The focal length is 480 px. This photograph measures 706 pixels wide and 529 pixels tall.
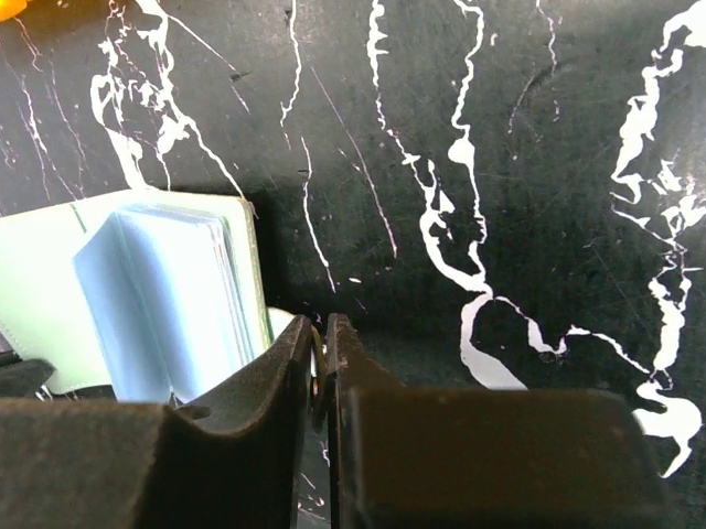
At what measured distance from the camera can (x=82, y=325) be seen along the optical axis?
0.23 m

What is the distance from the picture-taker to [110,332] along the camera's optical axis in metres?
0.18

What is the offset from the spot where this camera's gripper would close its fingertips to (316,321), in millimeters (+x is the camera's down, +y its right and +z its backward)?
(2, -3, -31)

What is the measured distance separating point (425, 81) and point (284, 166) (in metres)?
0.06

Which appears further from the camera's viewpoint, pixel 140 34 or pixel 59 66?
pixel 59 66

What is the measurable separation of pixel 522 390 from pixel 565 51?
0.10 metres

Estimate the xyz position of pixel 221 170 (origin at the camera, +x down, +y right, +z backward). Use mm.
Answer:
(-34, -48, -174)

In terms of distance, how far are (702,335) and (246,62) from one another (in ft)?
0.48

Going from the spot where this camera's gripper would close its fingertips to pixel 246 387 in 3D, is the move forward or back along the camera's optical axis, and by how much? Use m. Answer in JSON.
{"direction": "back", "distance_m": 0.062}

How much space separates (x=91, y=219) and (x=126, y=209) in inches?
1.07

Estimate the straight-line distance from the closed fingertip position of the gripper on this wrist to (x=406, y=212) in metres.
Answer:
0.04

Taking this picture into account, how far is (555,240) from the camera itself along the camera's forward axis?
0.412 ft

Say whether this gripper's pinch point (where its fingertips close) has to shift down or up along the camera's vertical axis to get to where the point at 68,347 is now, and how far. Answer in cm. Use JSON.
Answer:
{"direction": "down", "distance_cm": 2.3}

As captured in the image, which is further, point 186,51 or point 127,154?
point 127,154

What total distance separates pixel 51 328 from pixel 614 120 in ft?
0.81

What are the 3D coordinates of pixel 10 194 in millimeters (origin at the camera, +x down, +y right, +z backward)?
(-39, -190, -258)

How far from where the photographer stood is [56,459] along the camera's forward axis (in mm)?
31

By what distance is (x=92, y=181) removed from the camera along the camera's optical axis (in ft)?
0.71

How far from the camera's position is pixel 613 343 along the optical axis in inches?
5.08

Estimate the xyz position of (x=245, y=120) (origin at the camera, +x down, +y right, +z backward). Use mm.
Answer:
(-48, -36, -159)

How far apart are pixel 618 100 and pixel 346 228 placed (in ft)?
0.27

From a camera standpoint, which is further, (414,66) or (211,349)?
(211,349)

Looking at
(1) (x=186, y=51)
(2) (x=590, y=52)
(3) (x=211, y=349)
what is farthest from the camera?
(3) (x=211, y=349)

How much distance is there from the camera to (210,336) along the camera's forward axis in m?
0.18

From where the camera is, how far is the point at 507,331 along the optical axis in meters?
0.14

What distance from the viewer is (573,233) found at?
4.84 inches

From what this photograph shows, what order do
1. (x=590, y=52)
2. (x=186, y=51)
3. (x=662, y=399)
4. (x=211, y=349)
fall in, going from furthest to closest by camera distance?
(x=211, y=349) > (x=186, y=51) > (x=662, y=399) > (x=590, y=52)
